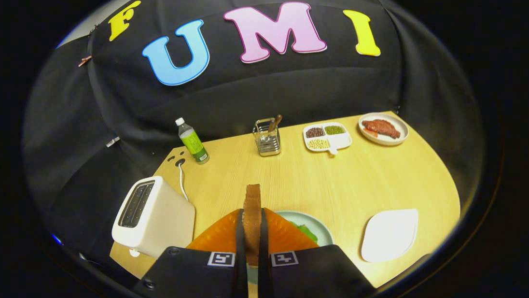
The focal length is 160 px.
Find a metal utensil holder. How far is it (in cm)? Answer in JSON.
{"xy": [267, 138], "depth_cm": 49.3}
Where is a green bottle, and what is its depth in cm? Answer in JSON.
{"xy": [192, 142], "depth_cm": 54.2}
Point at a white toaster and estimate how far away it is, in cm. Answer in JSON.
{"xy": [153, 219], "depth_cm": 21.1}
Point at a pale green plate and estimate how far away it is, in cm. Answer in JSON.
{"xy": [322, 229], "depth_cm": 24.9}
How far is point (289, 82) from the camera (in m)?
0.560
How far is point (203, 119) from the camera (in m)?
0.691
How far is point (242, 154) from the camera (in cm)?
57.0
